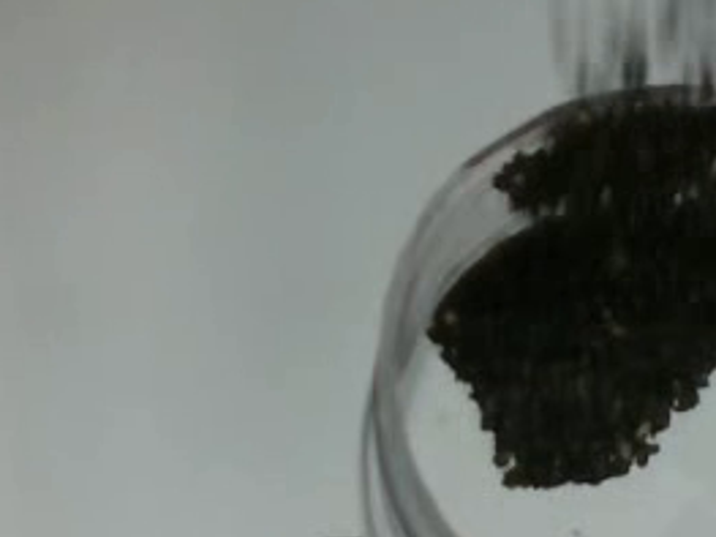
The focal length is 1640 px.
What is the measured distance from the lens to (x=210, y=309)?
3.716 ft

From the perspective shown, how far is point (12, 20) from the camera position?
3.700ft

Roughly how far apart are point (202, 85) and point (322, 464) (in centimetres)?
27.2

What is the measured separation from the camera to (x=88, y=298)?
1.127m

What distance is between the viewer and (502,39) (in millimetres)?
1154

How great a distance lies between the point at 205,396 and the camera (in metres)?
1.131

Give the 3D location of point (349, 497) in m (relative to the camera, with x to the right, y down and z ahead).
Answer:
(-0.006, 0.159, 1.136)

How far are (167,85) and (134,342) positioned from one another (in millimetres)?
175

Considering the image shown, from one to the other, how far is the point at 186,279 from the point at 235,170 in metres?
0.082

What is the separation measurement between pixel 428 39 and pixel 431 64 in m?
0.017

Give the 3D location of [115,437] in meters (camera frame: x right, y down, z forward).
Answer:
(-0.166, 0.116, 1.126)

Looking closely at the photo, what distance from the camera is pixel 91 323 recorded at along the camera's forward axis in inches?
44.34

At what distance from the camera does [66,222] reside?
1.127m

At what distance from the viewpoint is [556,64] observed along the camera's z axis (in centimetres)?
115.8

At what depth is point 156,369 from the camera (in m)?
1.129

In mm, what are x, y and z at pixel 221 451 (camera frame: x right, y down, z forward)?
(-94, 126, 1131)
